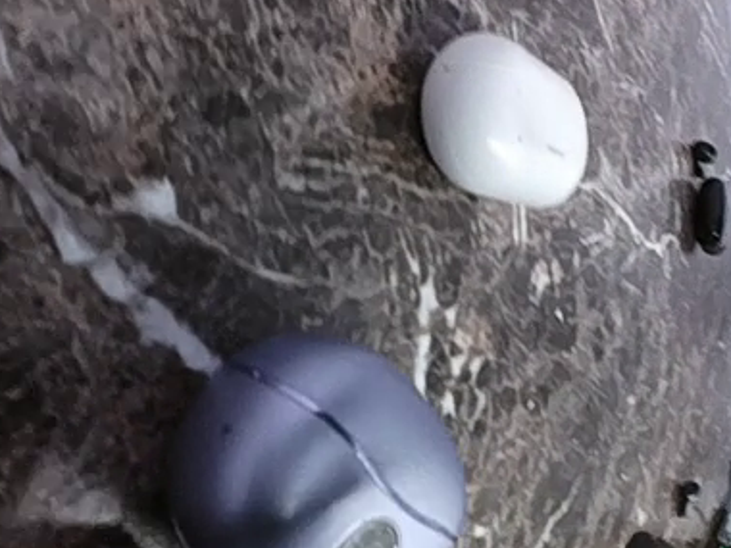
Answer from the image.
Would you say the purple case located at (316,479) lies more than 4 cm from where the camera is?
Yes.
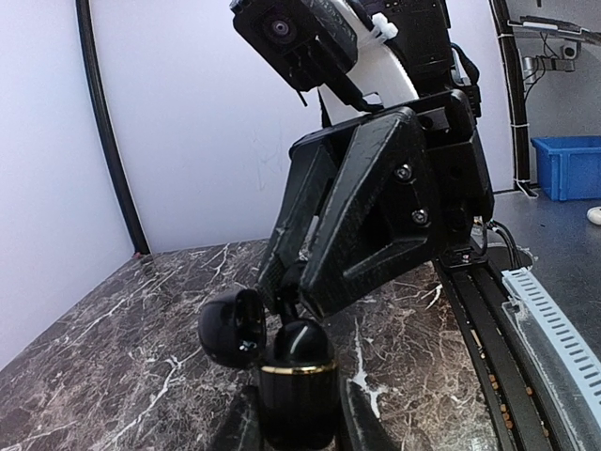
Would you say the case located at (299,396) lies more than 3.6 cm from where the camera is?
Yes.
